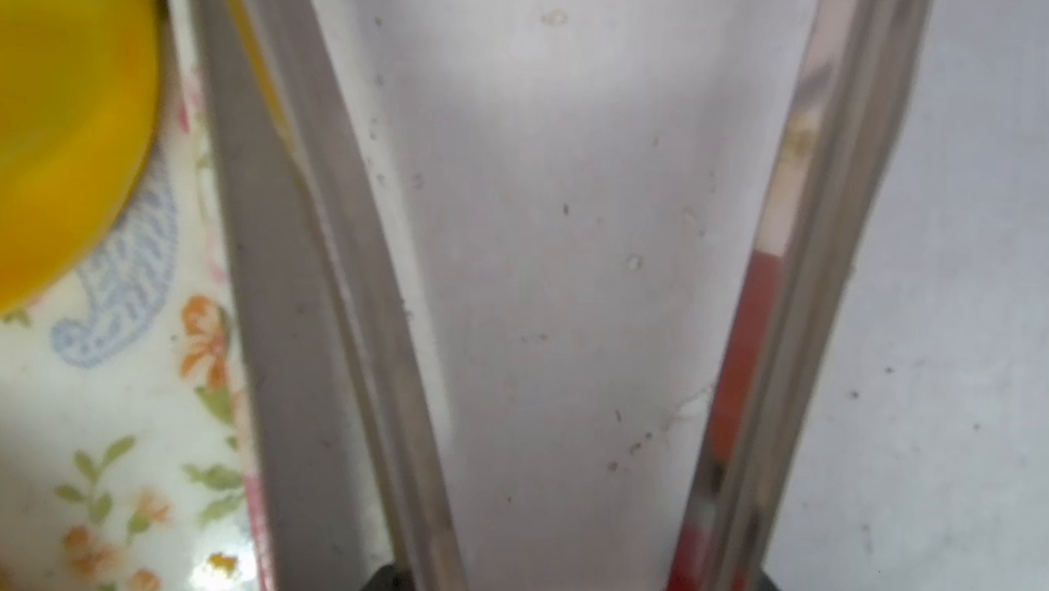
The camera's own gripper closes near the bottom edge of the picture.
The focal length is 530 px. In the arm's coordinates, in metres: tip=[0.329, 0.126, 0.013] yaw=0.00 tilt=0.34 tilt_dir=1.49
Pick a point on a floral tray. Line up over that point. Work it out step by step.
Floral tray: at (43, 442)
Spot straight below the gripper: (563, 577)
Gap right in the picture ~ -0.087 m
Gap up in the picture ~ 0.027 m
Picture right, in the arm's axes = (cos(yaw), sin(yaw)) = (cos(0.00), sin(0.00)) = (1.000, 0.000)
Picture up, in the arm's axes = (-sin(yaw), cos(yaw)) = (0.000, 1.000)
Move = gap right * picture right + gap up * picture up = -0.087 * (1.000, 0.000) + 0.027 * (0.000, 1.000) = (-0.087, 0.027) m
Target = tip + move = (0.329, 0.126) + (-0.087, 0.027) = (0.242, 0.153) m
Distance to move = sqrt((-0.087)**2 + 0.027**2) = 0.091 m
Lined up before moving (within 0.02 m)? 0.091 >= 0.02, so no
